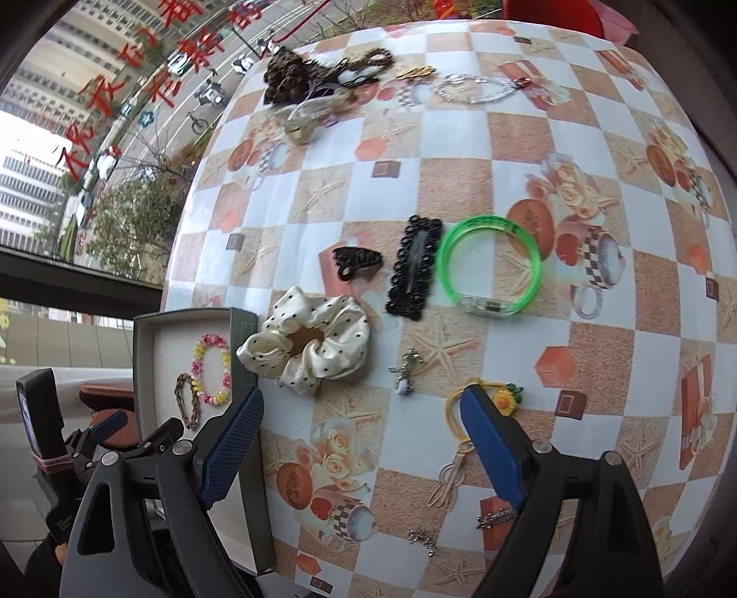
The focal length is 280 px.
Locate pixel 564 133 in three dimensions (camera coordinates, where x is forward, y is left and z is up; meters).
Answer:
(0.175, -0.194, 0.172)

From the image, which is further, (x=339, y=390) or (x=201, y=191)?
(x=201, y=191)

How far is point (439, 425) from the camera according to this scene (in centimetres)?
19.2

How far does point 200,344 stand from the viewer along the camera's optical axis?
0.910 feet

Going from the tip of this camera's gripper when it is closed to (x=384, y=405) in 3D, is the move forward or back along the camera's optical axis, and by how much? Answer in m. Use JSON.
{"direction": "forward", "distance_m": 0.080}

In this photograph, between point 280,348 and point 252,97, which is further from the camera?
point 252,97

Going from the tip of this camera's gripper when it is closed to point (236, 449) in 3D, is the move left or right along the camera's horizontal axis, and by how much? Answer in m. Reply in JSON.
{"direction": "left", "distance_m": 0.044}

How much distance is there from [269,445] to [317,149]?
1.019 feet

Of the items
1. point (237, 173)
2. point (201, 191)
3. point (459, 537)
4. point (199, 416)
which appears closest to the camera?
point (459, 537)

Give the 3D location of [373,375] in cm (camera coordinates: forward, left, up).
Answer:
(21.6, -1.0, -4.8)

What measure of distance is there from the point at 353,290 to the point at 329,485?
0.172 meters

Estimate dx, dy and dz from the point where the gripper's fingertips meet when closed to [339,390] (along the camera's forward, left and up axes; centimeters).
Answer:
(9.5, 1.9, -2.6)

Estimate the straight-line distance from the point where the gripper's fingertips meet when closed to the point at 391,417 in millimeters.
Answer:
91

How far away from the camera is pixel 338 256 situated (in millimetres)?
220

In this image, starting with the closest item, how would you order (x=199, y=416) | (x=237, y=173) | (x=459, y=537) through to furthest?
(x=459, y=537) < (x=199, y=416) < (x=237, y=173)

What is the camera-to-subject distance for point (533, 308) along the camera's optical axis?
17.8 centimetres

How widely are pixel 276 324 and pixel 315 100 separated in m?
0.253

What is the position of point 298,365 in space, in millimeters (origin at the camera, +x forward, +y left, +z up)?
(216, 49, -40)

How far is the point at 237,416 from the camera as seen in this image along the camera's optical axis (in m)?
0.088

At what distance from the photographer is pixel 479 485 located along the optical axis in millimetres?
173

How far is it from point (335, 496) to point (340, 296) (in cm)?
17.5

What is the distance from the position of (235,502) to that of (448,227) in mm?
354

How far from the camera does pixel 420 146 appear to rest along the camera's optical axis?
226mm

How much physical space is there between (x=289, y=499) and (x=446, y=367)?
0.196m

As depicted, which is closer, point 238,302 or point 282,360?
point 282,360

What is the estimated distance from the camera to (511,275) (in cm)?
18.7

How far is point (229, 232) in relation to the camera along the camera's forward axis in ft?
0.965
